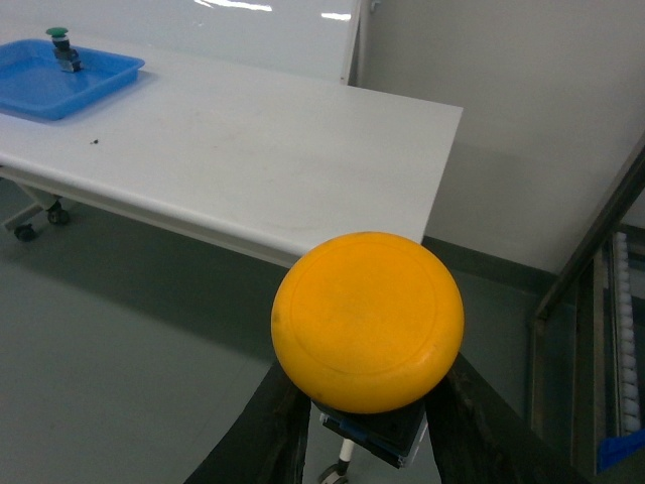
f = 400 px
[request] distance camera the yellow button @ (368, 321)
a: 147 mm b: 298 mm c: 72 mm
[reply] c: 72 mm
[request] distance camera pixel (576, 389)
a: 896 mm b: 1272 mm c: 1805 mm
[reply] a: 896 mm
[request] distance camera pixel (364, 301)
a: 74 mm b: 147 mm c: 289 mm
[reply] a: 74 mm
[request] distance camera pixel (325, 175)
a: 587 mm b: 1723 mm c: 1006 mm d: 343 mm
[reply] a: 587 mm
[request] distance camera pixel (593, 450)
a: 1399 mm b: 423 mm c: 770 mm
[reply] c: 770 mm
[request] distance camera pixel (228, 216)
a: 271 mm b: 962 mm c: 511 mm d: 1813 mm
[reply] c: 511 mm
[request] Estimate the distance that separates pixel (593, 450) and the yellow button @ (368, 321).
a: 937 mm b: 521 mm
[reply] a: 937 mm
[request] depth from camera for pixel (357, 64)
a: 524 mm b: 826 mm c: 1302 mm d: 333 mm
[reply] b: 826 mm
